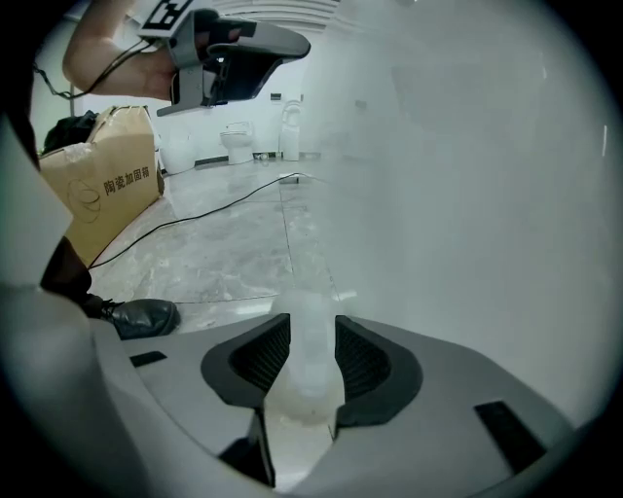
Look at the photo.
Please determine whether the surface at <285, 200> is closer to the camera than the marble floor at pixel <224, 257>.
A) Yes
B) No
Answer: B
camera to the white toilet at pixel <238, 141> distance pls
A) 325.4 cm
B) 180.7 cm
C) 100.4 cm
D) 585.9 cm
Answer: B
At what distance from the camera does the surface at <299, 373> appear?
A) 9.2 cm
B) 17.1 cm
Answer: B
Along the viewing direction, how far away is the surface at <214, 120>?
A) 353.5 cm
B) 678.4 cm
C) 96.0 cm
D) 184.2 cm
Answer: D
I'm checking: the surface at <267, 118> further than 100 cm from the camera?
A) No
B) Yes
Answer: B
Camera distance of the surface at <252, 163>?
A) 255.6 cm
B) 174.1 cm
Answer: B
